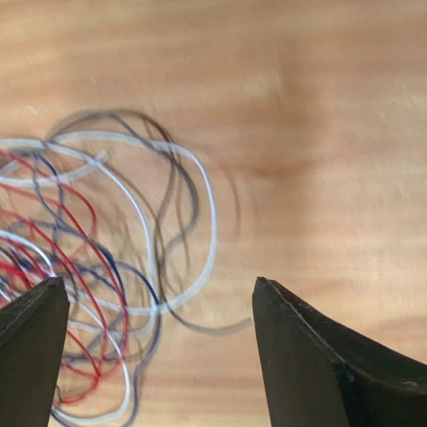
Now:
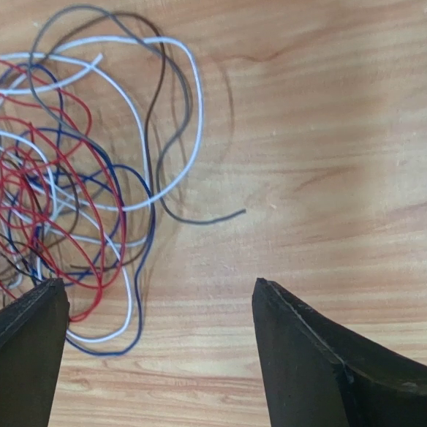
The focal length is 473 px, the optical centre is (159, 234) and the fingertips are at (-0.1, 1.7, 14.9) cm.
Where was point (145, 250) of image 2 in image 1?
[147, 347]
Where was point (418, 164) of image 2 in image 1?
[412, 283]
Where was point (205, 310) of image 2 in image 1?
[201, 398]
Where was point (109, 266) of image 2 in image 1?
[107, 357]
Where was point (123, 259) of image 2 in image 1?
[124, 353]
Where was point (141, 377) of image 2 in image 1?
out of view
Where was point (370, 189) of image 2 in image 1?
[367, 301]
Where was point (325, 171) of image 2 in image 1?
[325, 282]
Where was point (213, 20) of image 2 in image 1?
[222, 130]
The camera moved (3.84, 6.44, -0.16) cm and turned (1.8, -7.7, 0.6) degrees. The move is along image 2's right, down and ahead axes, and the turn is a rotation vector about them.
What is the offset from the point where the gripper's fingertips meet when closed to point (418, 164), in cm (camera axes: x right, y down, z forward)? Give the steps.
In image 1: (412, 283)
Lens distortion: small
With the camera's turn undone = (412, 283) rotated by (-1.8, 7.7, -0.6) degrees = (503, 300)
Disparity in y = 300 − 164 = 136 px
Pixels from centre = 300 − 234 = 66 px
Depth = (focal length × move down − pixels from centre × move ahead) ÷ disparity = (473 × 6.44 − 66 × (-0.16)) ÷ 136 = (3046.12 − (-10.56)) ÷ 136 = 3056.68 ÷ 136 = 22.5 cm
Right of the camera = (x − centre x) × depth ÷ focal length = (418 − 159) × 22.5 ÷ 473 = 12.3 cm
Down from the camera = (y − centre y) × depth ÷ focal length = (164 − 234) × 22.5 ÷ 473 = -3.3 cm
Offset = (right, down, depth) − fingertips = (12.3, -3.3, 22.5) − (-0.1, 1.7, 14.9) = (12.4, -5.0, 7.6) cm
Is that point where the fingertips would close? no
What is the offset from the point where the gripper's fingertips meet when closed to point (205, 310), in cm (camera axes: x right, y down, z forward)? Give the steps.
In image 1: (201, 398)
Lens distortion: small
With the camera's turn undone = (201, 398) rotated by (-1.8, 7.7, -0.6) degrees = (269, 418)
Disparity in y = 418 − 310 = 108 px
Pixels from centre = 418 − 234 = 184 px
Depth = (focal length × move down − pixels from centre × move ahead) ÷ disparity = (473 × 6.44 − 184 × (-0.16)) ÷ 108 = (3046.12 − (-29.44)) ÷ 108 = 3075.56 ÷ 108 = 28.5 cm
Right of the camera = (x − centre x) × depth ÷ focal length = (205 − 159) × 28.5 ÷ 473 = 2.8 cm
Down from the camera = (y − centre y) × depth ÷ focal length = (310 − 234) × 28.5 ÷ 473 = 4.6 cm
Offset = (right, down, depth) − fingertips = (2.8, 4.6, 28.5) − (-0.1, 1.7, 14.9) = (2.9, 2.9, 13.6) cm
Is that point where the fingertips would close? no
